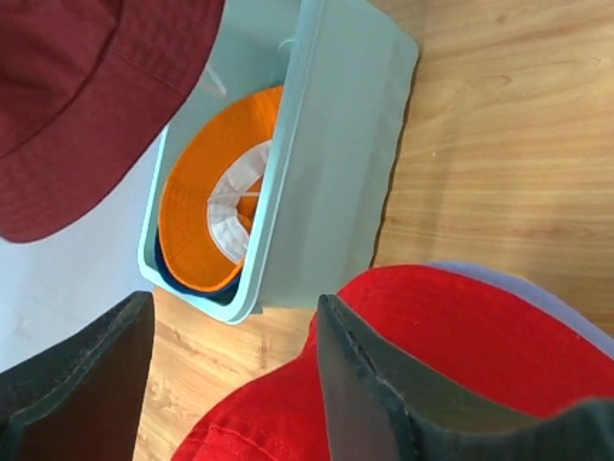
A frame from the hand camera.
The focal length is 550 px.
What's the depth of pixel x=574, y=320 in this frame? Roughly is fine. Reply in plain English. Relative to the camera, pixel x=574, y=320 sits at a depth of 9 in.
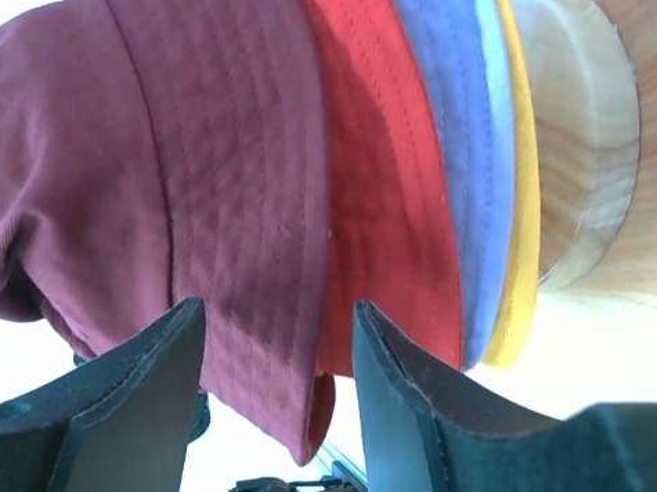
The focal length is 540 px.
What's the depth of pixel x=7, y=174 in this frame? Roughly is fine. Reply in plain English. Relative to the camera, pixel x=7, y=174 sits at a depth of 7 in.
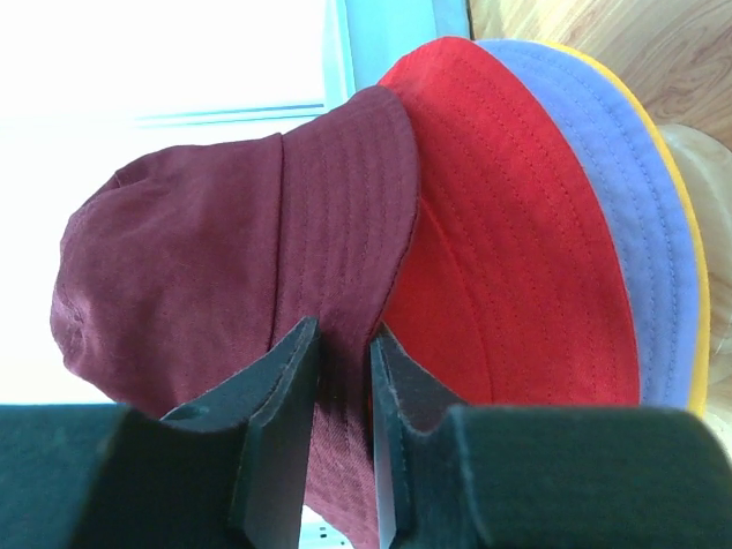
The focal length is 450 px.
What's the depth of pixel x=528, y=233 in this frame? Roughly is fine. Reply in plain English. Relative to the camera, pixel x=528, y=233 sits at a depth of 6 in.
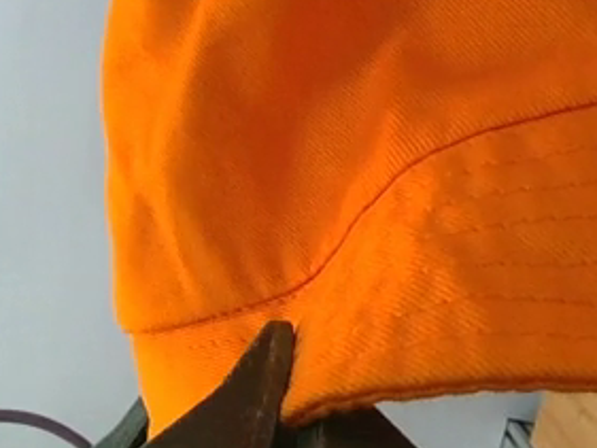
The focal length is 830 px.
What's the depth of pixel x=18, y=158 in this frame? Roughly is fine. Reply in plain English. Relative to the camera, pixel x=18, y=158 sits at a depth of 34 in.
